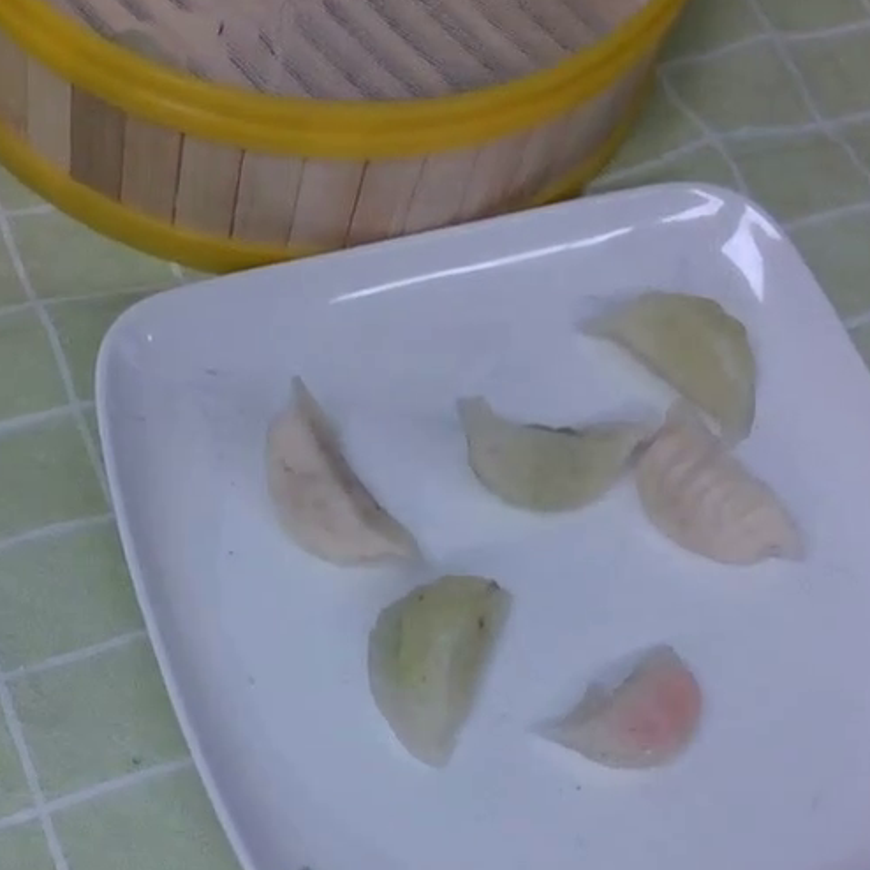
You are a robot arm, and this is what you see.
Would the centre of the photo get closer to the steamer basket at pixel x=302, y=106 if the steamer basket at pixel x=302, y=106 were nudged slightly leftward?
No

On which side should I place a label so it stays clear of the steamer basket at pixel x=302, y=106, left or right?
Right

